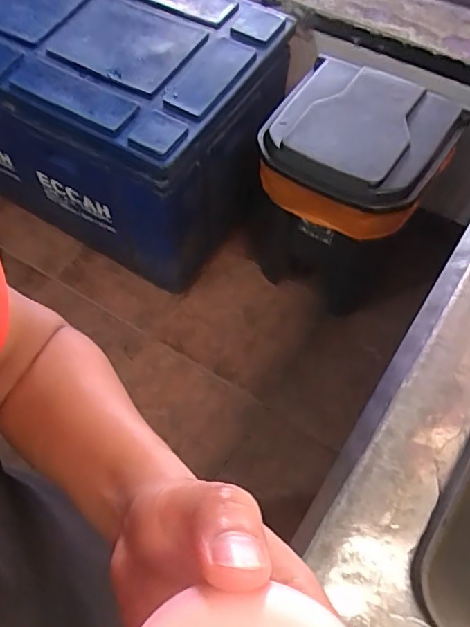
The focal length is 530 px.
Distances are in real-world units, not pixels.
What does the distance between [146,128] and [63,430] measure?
999 millimetres

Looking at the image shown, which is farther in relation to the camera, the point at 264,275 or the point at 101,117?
the point at 264,275

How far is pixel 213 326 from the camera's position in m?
1.488

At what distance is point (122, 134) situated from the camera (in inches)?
46.61

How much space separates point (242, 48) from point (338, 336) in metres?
0.774

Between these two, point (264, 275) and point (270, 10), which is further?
point (264, 275)

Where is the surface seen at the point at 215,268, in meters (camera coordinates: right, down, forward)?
(-0.063, -0.136, 1.639)

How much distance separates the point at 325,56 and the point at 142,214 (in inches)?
22.77

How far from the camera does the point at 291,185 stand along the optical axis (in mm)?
1220

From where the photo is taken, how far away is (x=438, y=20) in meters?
1.367

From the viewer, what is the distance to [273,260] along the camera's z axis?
66.41 inches

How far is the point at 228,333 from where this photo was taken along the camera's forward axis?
1469mm

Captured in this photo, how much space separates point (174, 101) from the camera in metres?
1.232

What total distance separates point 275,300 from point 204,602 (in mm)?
1451

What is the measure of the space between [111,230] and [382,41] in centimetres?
81.0

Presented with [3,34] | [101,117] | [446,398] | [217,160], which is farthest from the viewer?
[217,160]

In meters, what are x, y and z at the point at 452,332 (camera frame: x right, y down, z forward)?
(0.287, 0.027, 0.729)

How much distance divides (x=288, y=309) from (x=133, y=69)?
75.2 cm

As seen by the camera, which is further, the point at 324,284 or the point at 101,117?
the point at 324,284

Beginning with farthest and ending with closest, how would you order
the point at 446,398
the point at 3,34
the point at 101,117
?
the point at 3,34 → the point at 101,117 → the point at 446,398

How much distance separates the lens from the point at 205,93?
48.74 inches

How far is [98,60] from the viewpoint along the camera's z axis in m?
1.277

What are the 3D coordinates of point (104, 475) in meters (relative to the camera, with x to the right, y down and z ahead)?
(-0.072, 0.090, 0.280)
